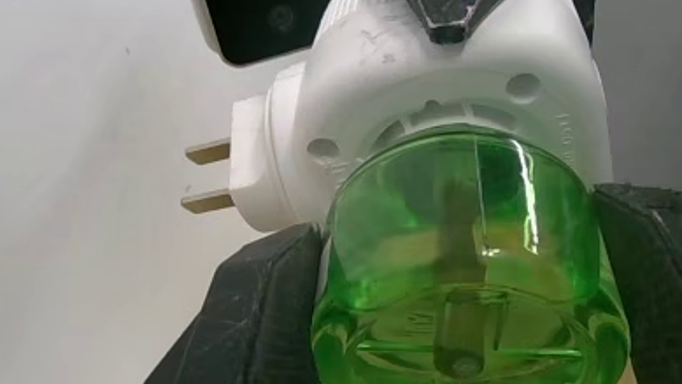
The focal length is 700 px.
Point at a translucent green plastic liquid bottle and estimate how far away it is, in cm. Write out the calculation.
Pixel: (468, 327)
Endpoints: (313, 331), (602, 249)
Apparent size = √((602 - 313)² + (331 - 249)²) = 300 px
Real size ≈ 4.1 cm
Depth = focal length × real size / apparent size = 700 × 4.1 / 300 = 9.6 cm
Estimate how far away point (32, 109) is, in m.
0.279
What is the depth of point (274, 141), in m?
0.125
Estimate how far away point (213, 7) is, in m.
0.194
